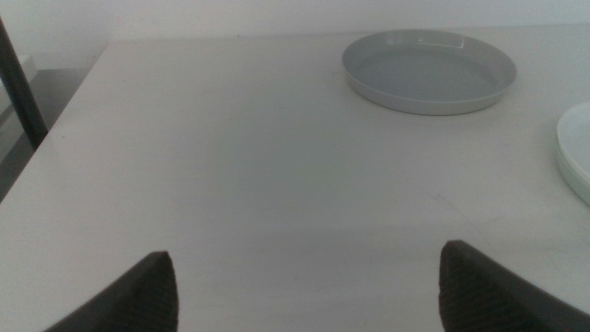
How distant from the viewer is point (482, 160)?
366mm

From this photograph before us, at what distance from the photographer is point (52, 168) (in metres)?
0.367

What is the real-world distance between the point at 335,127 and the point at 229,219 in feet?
0.488

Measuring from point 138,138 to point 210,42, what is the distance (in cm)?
24.0

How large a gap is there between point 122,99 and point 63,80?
0.215 meters

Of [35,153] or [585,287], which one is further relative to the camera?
[35,153]

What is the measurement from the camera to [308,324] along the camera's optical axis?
0.820 feet

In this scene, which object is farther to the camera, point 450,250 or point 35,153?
point 35,153

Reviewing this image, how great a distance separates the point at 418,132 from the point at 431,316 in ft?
0.625

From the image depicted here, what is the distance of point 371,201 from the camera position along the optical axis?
32.8cm

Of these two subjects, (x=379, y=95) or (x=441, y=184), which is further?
(x=379, y=95)

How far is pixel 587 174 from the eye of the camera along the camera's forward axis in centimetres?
31.8

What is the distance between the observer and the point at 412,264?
0.281 metres

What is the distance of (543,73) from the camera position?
1.630ft

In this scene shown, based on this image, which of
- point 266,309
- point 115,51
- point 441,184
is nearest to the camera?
point 266,309

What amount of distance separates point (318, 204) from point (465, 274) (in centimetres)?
22.6

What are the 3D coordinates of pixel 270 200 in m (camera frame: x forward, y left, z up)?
(0.331, 0.019, -0.026)

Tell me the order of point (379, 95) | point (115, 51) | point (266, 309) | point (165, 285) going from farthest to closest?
point (115, 51) > point (379, 95) > point (266, 309) > point (165, 285)

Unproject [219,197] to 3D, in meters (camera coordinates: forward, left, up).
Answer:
(0.335, 0.058, -0.024)

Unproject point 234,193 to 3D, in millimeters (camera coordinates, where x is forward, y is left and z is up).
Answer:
(339, 47, -21)

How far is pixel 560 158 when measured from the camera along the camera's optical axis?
34.8 cm

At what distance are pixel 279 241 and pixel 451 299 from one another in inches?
7.69

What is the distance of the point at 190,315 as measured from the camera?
10.03 inches
